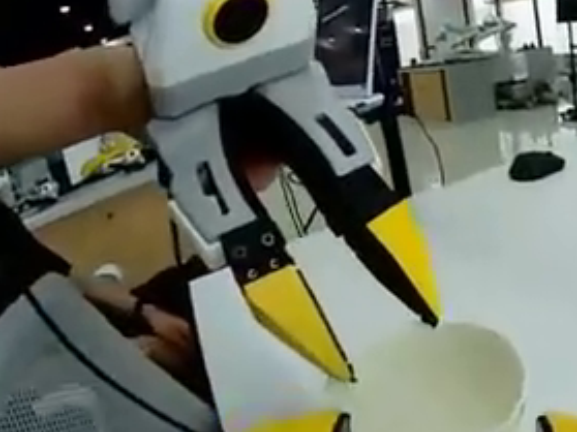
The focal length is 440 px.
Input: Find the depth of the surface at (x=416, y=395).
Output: approximately 13.9 cm
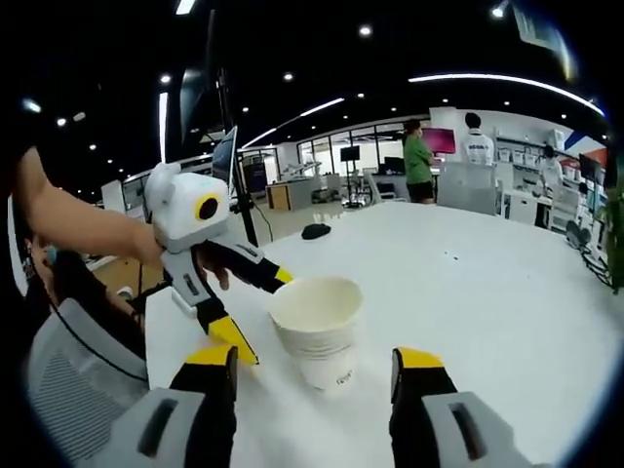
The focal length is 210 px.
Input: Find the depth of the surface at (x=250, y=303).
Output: approximately 35.7 cm
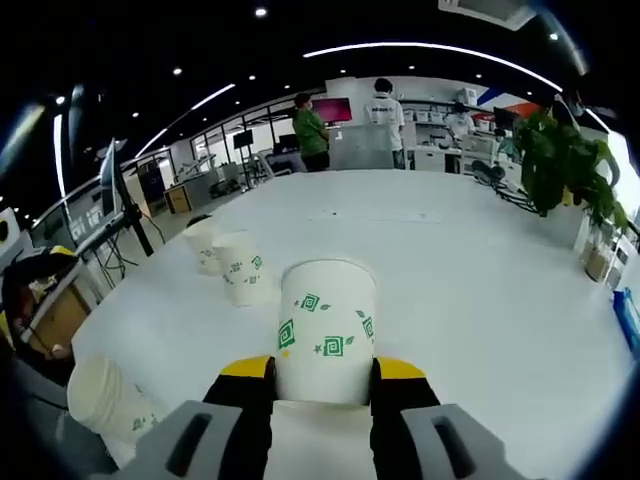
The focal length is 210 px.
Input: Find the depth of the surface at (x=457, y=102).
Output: approximately 239.0 cm
